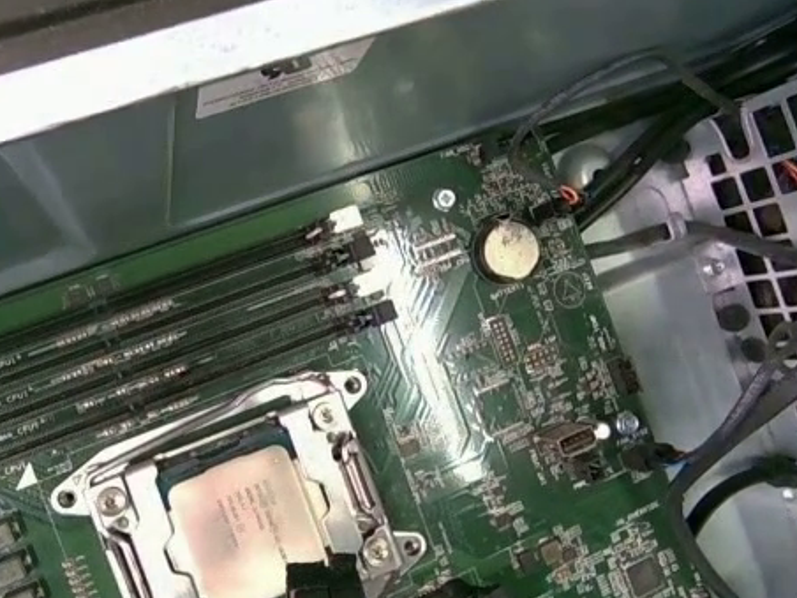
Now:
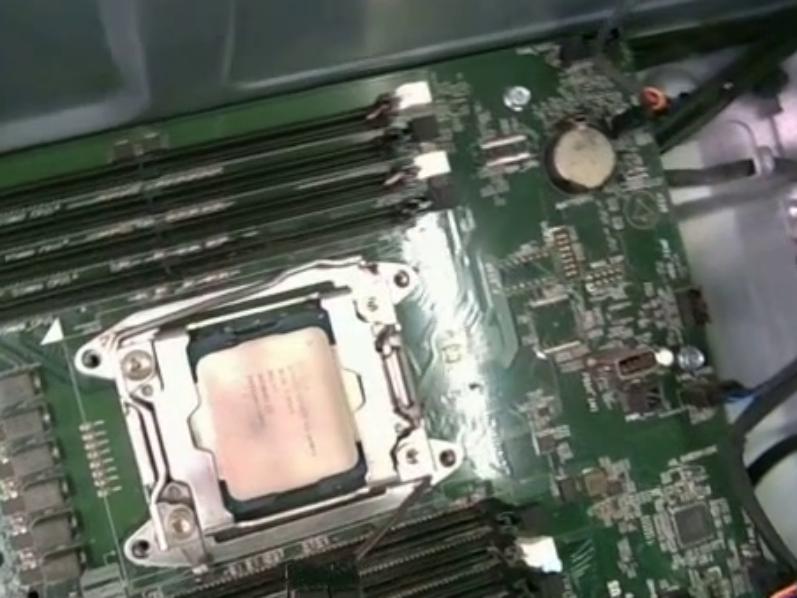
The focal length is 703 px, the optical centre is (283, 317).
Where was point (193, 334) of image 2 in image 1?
[160, 464]
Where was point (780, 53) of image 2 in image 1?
[681, 127]
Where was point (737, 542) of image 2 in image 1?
[686, 587]
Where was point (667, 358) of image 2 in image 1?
[605, 432]
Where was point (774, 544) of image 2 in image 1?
[718, 587]
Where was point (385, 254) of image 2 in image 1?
[335, 363]
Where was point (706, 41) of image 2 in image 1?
[614, 117]
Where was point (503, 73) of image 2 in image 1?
[429, 177]
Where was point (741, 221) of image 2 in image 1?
[662, 282]
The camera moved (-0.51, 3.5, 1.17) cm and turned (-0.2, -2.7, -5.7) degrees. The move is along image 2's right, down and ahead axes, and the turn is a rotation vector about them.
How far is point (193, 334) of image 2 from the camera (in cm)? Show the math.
In image 1: (160, 464)
Lens distortion: small
Corrected for the turn = (160, 464) rotated by (0.2, 2.7, 5.7) degrees = (180, 449)
Disparity in y = 449 - 334 = 115 px
Pixels from centre = 449 - 317 = 132 px
Depth = (focal length * move down - pixels from centre * move ahead) / disparity = (703 * 3.5 - 132 * 1.17) / 115 = (2460.5 - 154.44) / 115 = 2306.06 / 115 = 20.1 cm
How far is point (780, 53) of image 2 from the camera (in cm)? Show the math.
In image 1: (681, 127)
Lens distortion: small
Corrected for the turn = (681, 127) rotated by (0.2, 2.7, 5.7) degrees = (744, 162)
Disparity in y = 162 - 53 = 109 px
Pixels from centre = 162 - 317 = -155 px
Depth = (focal length * move down - pixels from centre * move ahead) / disparity = (703 * 3.5 - (-155) * 1.17) / 109 = (2460.5 - (-181.35)) / 109 = 2641.85 / 109 = 24.2 cm
